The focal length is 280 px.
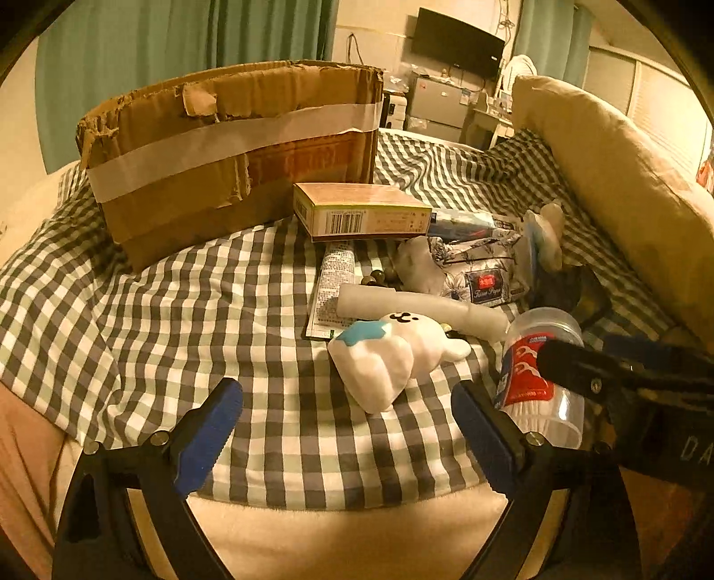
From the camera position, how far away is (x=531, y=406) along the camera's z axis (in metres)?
0.106

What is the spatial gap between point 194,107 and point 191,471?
0.605ft

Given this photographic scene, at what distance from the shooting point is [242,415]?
0.135m

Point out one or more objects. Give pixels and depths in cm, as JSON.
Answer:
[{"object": "white plush", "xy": [393, 353], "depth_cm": 12.3}, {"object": "cardboard box", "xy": [232, 147], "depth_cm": 16.3}, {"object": "checked blanket", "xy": [156, 312], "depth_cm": 16.5}]

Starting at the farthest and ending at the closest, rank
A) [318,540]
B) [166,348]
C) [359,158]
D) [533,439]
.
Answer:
[359,158] > [166,348] > [318,540] > [533,439]

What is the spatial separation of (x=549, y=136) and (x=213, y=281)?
522 mm

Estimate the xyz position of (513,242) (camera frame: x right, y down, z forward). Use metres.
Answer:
(0.151, -0.057, 0.211)

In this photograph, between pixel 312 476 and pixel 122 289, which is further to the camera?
pixel 122 289

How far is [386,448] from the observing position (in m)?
0.129

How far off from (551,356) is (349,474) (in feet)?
0.355

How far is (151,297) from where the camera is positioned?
0.168 meters

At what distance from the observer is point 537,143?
0.360 m

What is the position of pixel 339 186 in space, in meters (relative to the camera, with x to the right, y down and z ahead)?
(-0.006, -0.107, 0.232)

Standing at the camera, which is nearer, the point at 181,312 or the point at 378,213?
the point at 181,312

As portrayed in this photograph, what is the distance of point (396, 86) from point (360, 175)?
1625 mm

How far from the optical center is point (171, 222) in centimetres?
17.8

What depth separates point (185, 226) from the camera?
0.190 metres

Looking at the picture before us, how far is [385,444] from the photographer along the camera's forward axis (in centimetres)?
13.1
